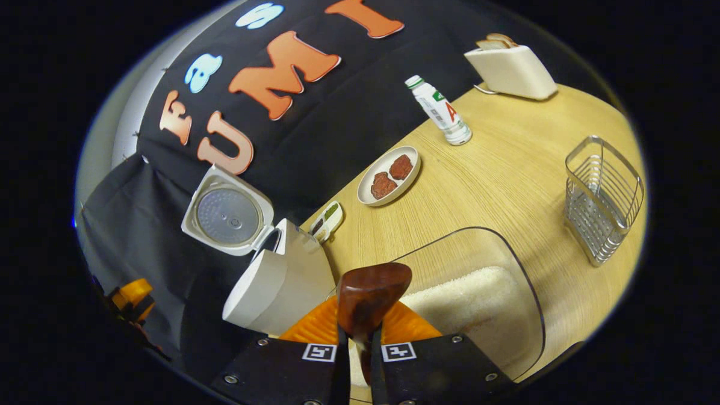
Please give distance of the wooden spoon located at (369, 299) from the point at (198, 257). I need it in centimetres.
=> 120.6
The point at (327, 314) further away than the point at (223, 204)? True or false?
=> false
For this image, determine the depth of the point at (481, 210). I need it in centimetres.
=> 25.0
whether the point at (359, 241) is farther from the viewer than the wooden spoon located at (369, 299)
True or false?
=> true
